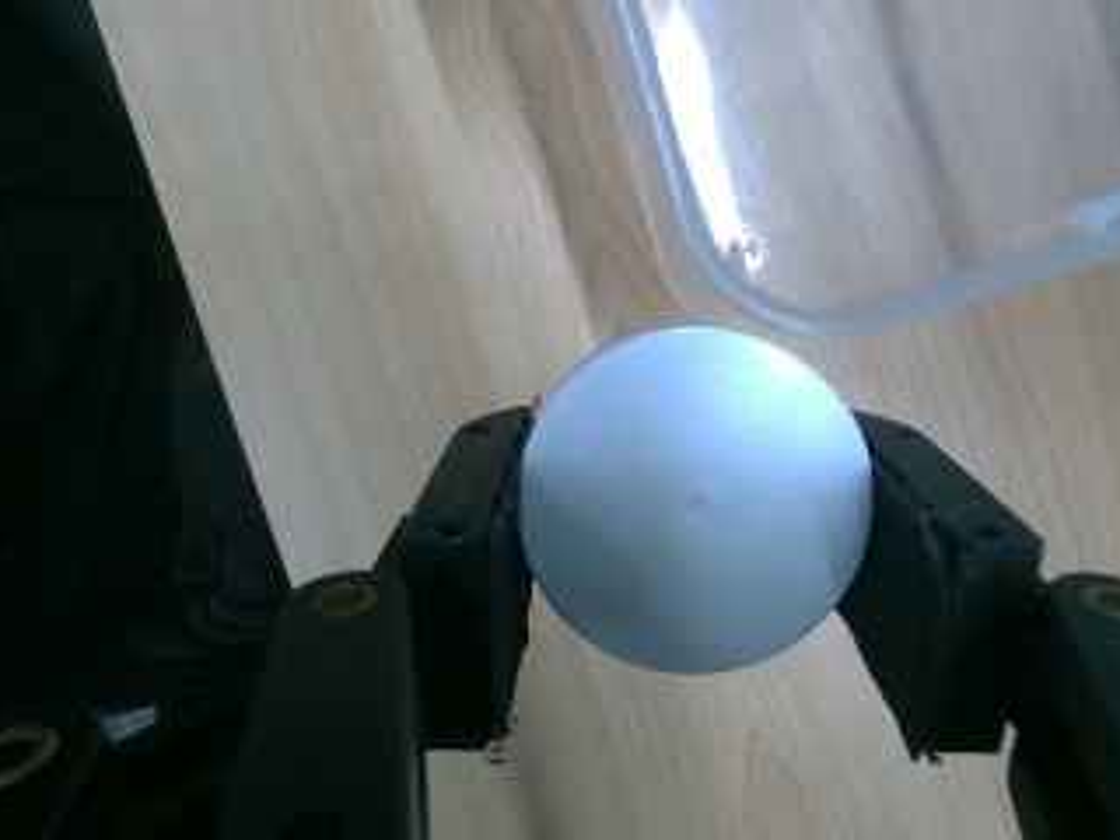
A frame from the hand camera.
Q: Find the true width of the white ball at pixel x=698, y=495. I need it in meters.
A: Maybe 0.040 m.
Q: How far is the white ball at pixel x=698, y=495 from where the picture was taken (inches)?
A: Close to 3.3 in.
